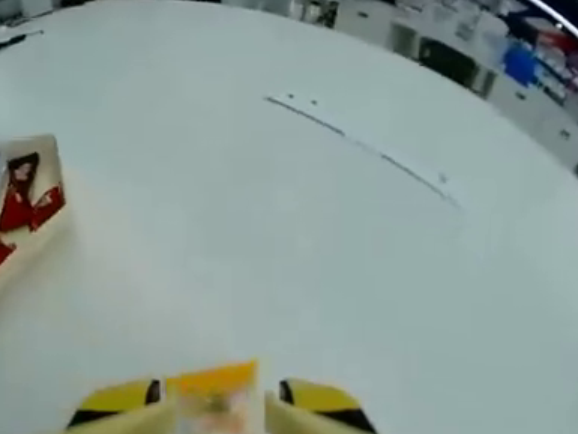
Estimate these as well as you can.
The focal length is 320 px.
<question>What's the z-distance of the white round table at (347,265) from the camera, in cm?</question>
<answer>Close to 24.4 cm.</answer>
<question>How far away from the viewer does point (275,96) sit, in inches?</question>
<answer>I'd say 16.8 in.</answer>
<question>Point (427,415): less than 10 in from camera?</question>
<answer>yep</answer>
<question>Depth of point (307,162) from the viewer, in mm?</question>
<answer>It's roughly 326 mm from the lens.</answer>
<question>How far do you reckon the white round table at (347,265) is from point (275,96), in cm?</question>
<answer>roughly 28.2 cm</answer>
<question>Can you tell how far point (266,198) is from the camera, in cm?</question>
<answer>The depth is 27.8 cm.</answer>
